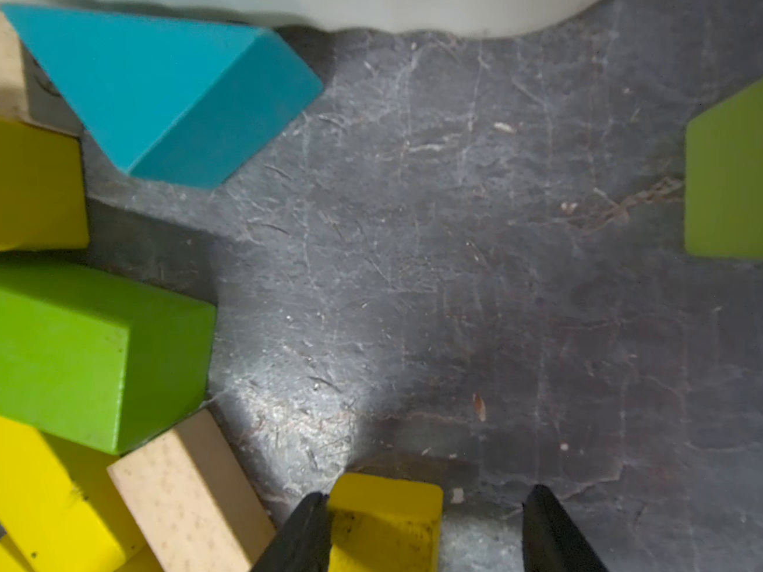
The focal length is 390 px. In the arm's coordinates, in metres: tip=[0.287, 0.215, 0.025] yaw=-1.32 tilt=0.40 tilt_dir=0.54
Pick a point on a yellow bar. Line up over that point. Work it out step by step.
Yellow bar: at (386, 567)
Where the gripper would land: (424, 519)
Error right in the picture ≈ -0.009 m
Error up in the picture ≈ -0.012 m
Picture right, in the arm's axes = (cos(yaw), sin(yaw)) = (cos(-1.32), sin(-1.32)) = (0.248, -0.969)
Picture up, in the arm's axes = (-sin(yaw), cos(yaw)) = (0.969, 0.248)
Move = error right × picture right + error up × picture up = -0.009 × (0.248, -0.969) + (-0.012) × (0.969, 0.248) = (-0.014, 0.006) m
Target = tip + move = (0.287, 0.215) + (-0.014, 0.006) = (0.273, 0.221) m
Distance to move = √((-0.014)² + 0.006²) = 0.015 m
Already lined up (within 0.02 m)? 0.015 < 0.02, so yes
